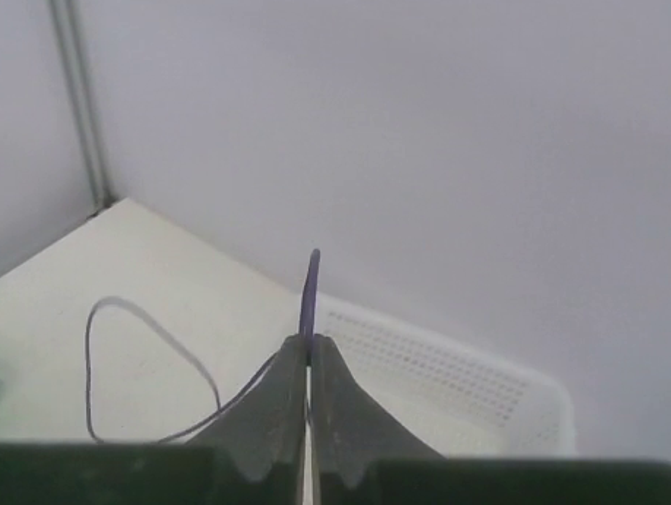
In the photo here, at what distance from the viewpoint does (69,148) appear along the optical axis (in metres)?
0.870

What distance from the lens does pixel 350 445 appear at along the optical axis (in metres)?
0.079

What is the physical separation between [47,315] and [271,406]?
771 millimetres

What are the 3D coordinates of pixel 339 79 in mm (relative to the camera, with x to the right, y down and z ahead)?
(4, -171, 581)

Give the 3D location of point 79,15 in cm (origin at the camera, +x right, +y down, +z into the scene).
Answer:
(-32.9, -30.4, 73.7)

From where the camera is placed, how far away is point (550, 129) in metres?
0.496

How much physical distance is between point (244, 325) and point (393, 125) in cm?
37.0

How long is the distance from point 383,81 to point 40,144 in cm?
54.5

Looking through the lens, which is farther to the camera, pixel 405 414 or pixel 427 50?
pixel 405 414

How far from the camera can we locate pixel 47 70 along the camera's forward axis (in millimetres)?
780

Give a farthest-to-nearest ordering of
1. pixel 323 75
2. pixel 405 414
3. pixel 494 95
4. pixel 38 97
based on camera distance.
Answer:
pixel 38 97 > pixel 405 414 > pixel 323 75 > pixel 494 95

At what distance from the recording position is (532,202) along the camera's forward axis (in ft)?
1.773

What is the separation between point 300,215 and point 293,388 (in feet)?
2.015

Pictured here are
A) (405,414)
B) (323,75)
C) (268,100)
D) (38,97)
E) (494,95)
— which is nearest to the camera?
(494,95)

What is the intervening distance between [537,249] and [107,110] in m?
0.612

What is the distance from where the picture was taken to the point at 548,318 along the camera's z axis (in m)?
0.598

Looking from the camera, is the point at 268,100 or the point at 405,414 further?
the point at 405,414

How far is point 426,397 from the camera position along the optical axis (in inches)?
27.94

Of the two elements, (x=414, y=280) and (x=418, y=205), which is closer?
(x=418, y=205)

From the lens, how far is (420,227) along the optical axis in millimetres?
626

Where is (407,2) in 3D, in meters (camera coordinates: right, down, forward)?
(0.061, -0.213, 0.505)

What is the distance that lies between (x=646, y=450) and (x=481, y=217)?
1.053ft

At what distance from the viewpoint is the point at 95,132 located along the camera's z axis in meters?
0.859
